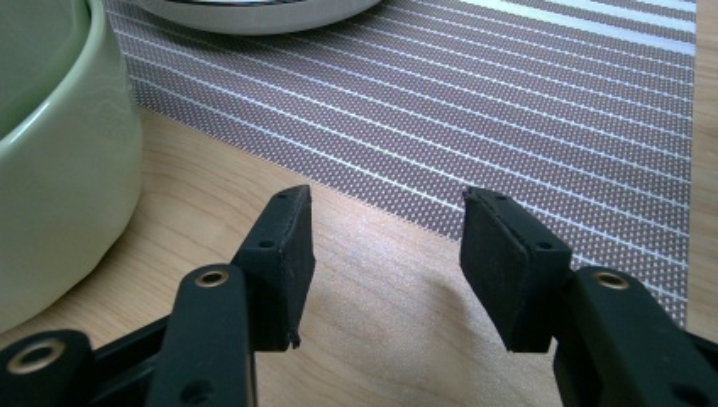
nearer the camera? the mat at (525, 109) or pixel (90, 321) Pixel (90, 321).
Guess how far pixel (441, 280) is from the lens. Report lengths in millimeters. 117mm.
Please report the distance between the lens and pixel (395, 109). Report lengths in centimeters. 16.1cm.
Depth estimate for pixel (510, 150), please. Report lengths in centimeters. 14.7cm.
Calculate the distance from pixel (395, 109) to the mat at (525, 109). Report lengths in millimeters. 57mm.
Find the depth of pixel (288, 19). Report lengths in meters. 0.162m.
